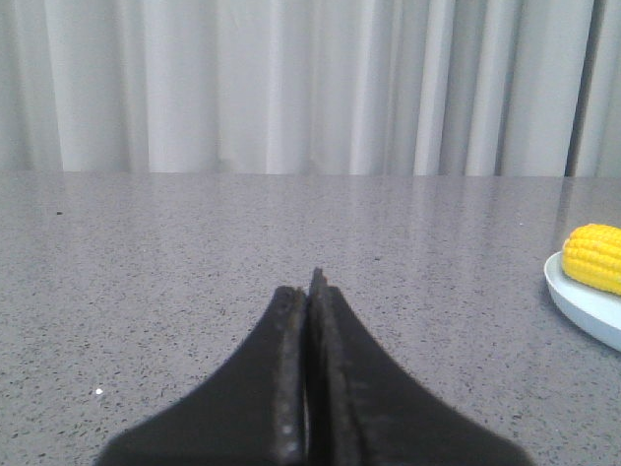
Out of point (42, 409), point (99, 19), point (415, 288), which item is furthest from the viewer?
point (99, 19)

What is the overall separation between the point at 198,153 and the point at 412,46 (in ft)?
1.191

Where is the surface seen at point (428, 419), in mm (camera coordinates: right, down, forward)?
(16, 25, 67)

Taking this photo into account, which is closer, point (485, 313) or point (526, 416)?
point (526, 416)

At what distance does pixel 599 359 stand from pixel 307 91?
21.61 inches

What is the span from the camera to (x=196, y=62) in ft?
2.306

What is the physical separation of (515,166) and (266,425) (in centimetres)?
81.9

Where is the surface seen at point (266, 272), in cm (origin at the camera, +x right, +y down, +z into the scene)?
(-3.7, 3.3, 40.3)

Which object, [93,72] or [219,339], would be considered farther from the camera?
[93,72]

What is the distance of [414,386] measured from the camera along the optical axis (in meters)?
0.077

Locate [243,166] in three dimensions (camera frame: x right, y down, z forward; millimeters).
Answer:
(-107, -107, 766)

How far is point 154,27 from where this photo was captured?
67.2 cm

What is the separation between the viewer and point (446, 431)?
6.4 cm

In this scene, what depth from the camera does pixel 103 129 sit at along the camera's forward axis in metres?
0.734

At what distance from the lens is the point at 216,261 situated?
0.423 m

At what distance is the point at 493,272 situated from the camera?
41.5cm

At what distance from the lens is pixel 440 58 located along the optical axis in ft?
2.302

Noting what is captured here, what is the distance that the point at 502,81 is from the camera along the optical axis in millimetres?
733

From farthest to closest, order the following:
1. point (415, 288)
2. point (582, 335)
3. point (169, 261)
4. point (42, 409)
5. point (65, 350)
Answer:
point (169, 261)
point (415, 288)
point (582, 335)
point (65, 350)
point (42, 409)

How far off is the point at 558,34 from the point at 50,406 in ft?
2.562

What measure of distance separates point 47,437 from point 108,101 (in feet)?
1.981

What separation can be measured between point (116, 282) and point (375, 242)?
9.31 inches

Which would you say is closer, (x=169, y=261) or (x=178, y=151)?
(x=169, y=261)
